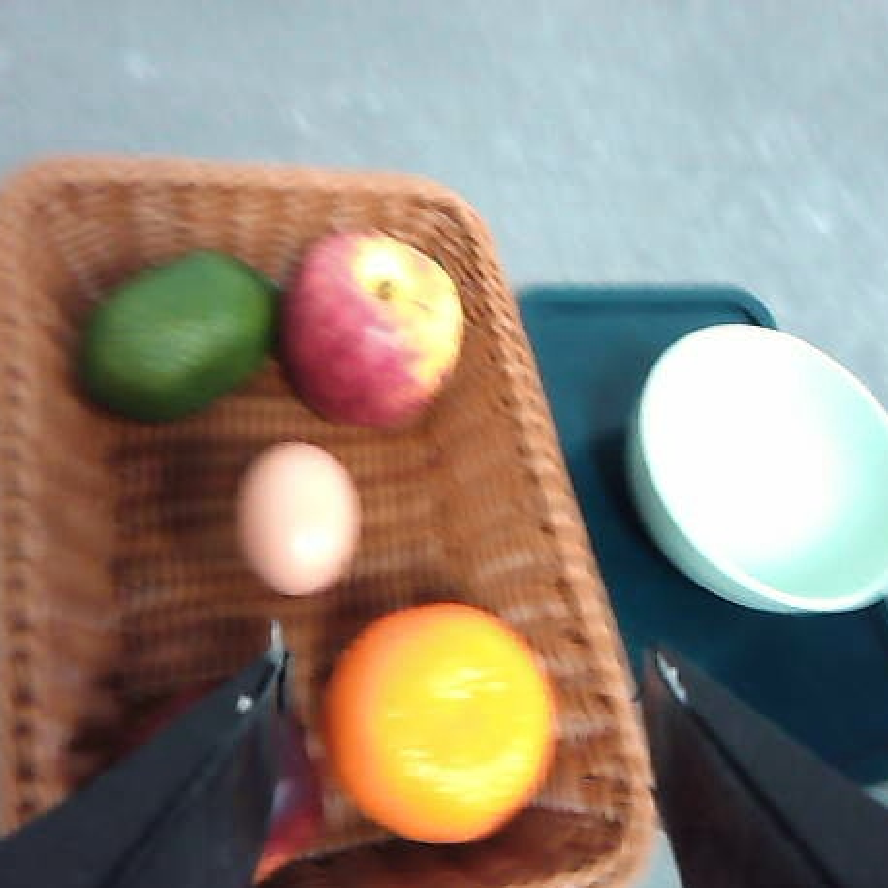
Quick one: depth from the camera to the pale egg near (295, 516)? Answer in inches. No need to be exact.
It's about 13 inches away.

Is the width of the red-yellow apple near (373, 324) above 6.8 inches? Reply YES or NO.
NO

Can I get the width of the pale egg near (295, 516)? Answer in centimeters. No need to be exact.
I'd put it at 4 centimeters.

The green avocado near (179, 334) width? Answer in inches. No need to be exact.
Something like 2 inches.

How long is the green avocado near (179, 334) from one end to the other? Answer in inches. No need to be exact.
Approximately 3 inches.

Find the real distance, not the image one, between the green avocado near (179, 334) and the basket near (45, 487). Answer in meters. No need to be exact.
About 0.07 meters, straight-line.

